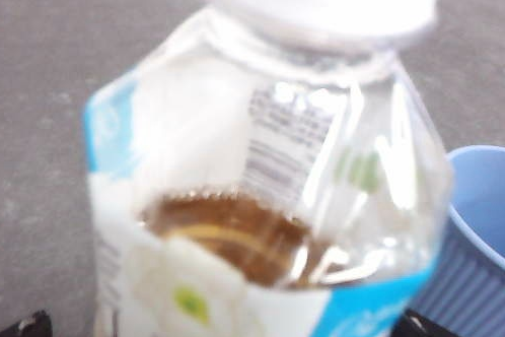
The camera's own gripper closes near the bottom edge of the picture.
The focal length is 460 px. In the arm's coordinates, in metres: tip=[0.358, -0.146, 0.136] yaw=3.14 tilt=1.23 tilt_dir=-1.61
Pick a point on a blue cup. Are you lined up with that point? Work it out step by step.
Blue cup: pixel (482, 291)
Where the gripper would land if lowered vertically: below the image
Offset right in the image ≈ 0.089 m
Offset up in the image ≈ 0.027 m
Image right, in the arm's axes = (cos(yaw), sin(yaw)) = (cos(3.14), sin(3.14)) = (-1.000, 0.002)
Image up, in the arm's axes = (-sin(yaw), cos(yaw)) = (-0.002, -1.000)
Move = offset right × image right + offset up × image up = 0.089 × (-1.000, 0.002) + 0.027 × (-0.002, -1.000) = (-0.089, -0.027) m
Goal = tip + move = (0.358, -0.146) + (-0.089, -0.027) = (0.269, -0.173) m
Length of the move = √((-0.089)² + (-0.027)²) = 0.093 m
Lined up (within 0.02 m)? 0.093 ≥ 0.02, so no
